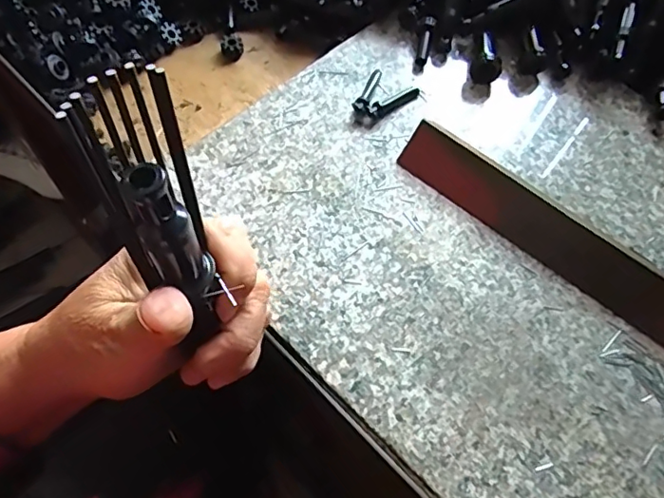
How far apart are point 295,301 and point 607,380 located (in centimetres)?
20.0

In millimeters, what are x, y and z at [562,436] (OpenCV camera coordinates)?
(135, 110, 318)

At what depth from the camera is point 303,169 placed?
39.0 cm

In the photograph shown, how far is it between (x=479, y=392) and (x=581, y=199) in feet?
0.559

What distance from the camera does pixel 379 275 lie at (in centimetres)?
35.7

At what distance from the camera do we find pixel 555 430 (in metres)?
0.319

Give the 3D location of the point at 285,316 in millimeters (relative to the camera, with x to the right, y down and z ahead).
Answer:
(-29, 42, 340)

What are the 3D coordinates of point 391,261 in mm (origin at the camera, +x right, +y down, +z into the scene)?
(40, 9, 362)

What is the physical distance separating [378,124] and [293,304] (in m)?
0.161

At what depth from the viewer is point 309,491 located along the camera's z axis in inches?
36.82

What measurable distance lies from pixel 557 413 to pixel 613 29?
12.26 inches

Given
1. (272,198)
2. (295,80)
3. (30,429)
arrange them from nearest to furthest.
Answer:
(30,429), (272,198), (295,80)

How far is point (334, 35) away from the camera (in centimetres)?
45.9

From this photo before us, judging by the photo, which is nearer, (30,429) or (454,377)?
(30,429)

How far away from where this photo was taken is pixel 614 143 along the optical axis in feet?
1.389

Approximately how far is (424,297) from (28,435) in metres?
0.233

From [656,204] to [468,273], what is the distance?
161mm

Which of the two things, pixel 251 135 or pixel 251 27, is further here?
pixel 251 27

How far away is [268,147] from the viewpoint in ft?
1.305

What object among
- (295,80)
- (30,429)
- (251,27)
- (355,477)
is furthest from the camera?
(355,477)

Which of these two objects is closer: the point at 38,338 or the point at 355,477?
the point at 38,338

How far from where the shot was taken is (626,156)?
418 mm

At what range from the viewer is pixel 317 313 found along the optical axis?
0.341 m
